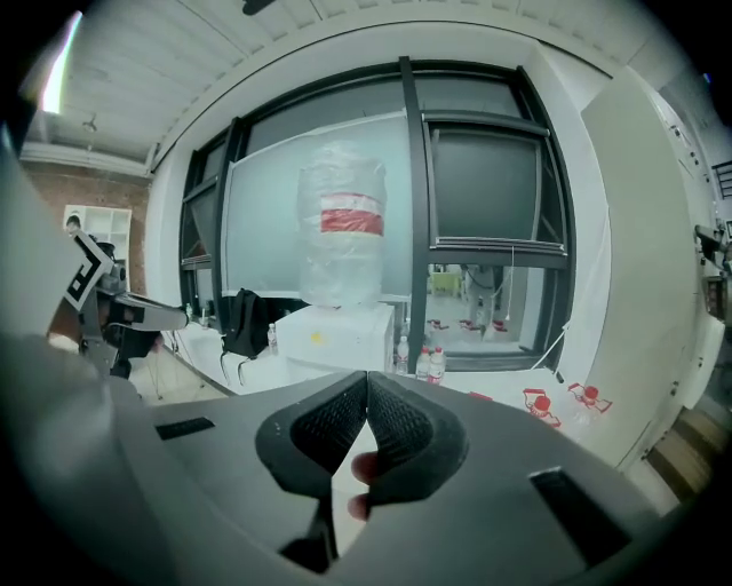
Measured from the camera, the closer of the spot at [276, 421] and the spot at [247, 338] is the spot at [276, 421].
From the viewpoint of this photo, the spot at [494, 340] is 40.1 inches away.
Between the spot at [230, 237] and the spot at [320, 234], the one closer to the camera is the spot at [320, 234].
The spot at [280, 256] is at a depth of 45.6 inches.
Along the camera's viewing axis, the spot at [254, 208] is 46.3 inches out.
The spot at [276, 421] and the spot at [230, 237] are 70.6 inches apart.
